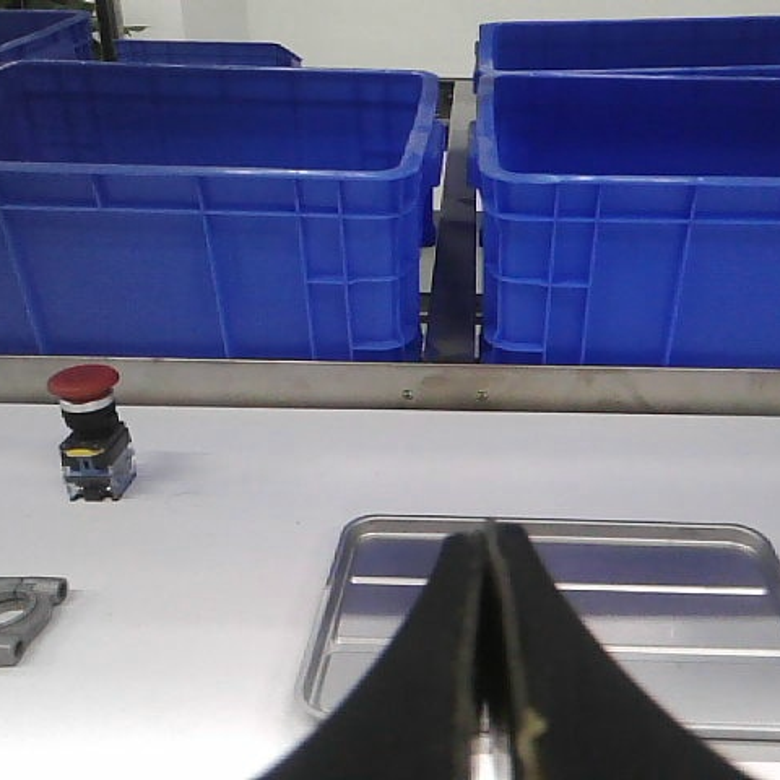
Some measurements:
Euclidean distance to the tray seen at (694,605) from fingertips: 31cm
